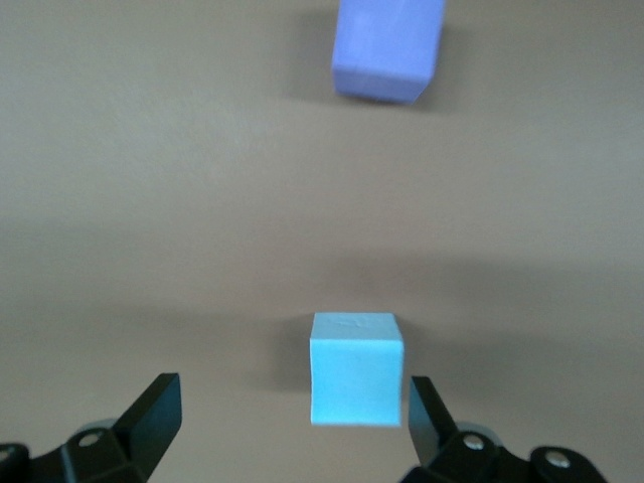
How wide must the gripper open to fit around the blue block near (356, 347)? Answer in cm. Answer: about 5.8 cm
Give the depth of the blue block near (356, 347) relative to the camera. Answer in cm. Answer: about 24.9 cm
